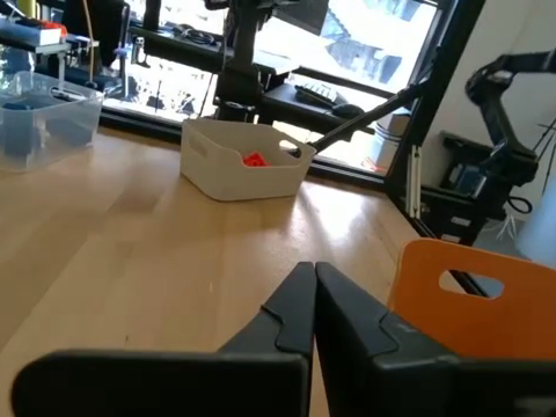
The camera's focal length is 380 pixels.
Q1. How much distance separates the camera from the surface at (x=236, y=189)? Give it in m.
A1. 0.565m

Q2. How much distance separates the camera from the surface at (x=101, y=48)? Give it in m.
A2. 2.852m

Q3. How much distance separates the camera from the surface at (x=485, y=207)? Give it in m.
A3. 0.861m

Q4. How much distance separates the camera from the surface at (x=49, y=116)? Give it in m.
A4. 0.480m

